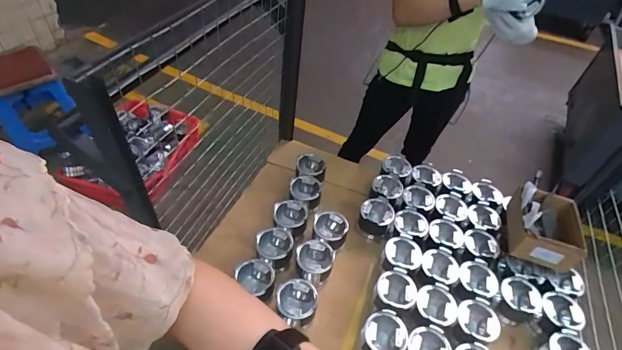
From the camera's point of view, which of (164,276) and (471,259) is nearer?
(164,276)

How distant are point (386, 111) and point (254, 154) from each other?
1.926ft

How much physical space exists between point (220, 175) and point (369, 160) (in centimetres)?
120.9

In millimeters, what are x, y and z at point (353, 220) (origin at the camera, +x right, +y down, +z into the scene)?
(137, 147, 1154)

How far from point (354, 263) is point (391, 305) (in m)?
0.217

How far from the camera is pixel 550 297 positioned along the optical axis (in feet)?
3.054

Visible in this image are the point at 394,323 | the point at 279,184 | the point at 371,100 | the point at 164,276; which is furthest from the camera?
the point at 371,100

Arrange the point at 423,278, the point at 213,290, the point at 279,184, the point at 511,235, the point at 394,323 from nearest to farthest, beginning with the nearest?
the point at 213,290 → the point at 394,323 → the point at 423,278 → the point at 511,235 → the point at 279,184

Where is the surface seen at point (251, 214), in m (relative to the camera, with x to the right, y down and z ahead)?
(-0.196, 0.131, 1.181)

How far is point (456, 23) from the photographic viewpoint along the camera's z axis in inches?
41.01

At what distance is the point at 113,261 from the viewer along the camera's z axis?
26.1cm

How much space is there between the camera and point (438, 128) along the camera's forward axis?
140.3 cm

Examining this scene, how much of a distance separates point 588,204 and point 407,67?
0.687 meters

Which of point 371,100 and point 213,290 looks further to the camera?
point 371,100

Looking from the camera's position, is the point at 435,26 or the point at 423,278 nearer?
the point at 423,278

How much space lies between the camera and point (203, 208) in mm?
1033

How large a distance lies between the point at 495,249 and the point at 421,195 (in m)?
0.261

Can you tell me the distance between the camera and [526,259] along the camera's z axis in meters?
0.987

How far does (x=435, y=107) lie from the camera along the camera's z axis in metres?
1.318

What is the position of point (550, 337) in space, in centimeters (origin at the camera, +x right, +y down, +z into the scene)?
(56.6, 38.4, 84.8)

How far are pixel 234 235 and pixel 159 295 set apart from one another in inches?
29.45

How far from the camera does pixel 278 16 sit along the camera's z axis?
1003 mm

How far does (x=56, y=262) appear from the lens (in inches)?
7.85
